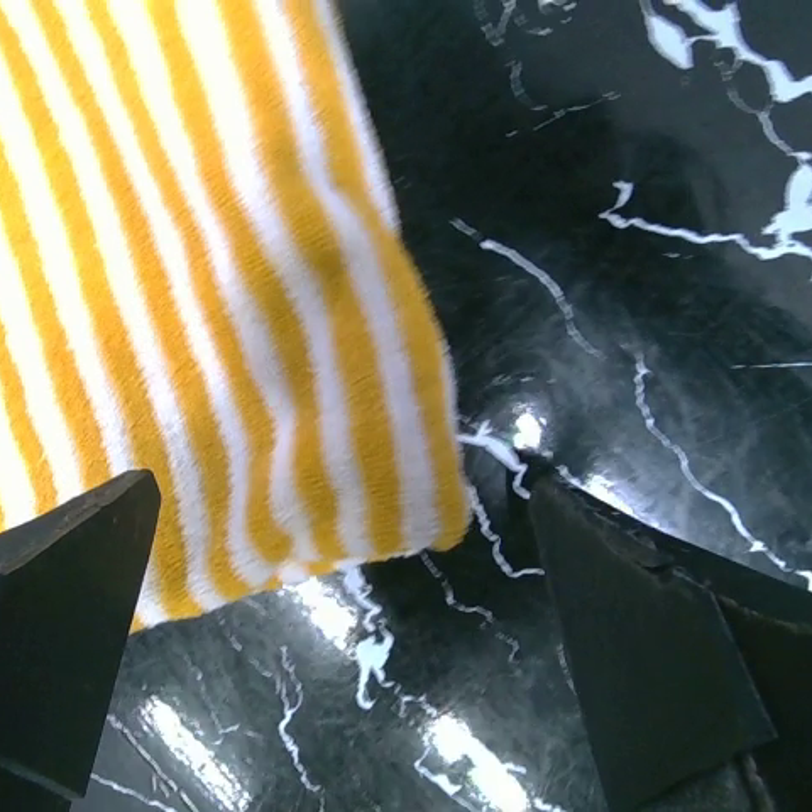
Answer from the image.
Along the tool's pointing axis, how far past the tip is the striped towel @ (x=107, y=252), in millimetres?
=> 61 mm.
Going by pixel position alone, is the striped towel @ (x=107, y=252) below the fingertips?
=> No.
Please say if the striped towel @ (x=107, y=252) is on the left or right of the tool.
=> Left.
